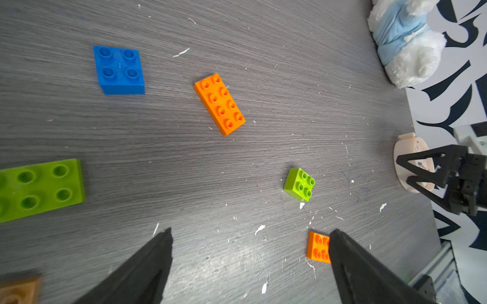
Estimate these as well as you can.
[request] From the camera's view, does putting your hand on the right side of the blue square brick at column 119, row 70 and pushing move the blue square brick at column 119, row 70 toward the orange oblong brick at column 219, row 104?
[reply] No.
[request] Suppose the image is cut down the middle and the two halves trade places. Would the blue square brick at column 119, row 70 then sit in the left-hand half?
[reply] No.
[request] If the picture loses rows of pixels from its bottom, does the blue square brick at column 119, row 70 outlast the small lime square brick at column 300, row 184?
[reply] Yes.
[request] Assuming they are the same real size, which would fill more of this camera's frame, the small lime square brick at column 300, row 184 or the blue square brick at column 119, row 70?
[reply] The blue square brick.
[request] If the arm must approach the orange oblong brick at column 219, row 104 from the side without crossing over the small lime square brick at column 300, row 184 in the image, should it come from the left or right?
[reply] Left.
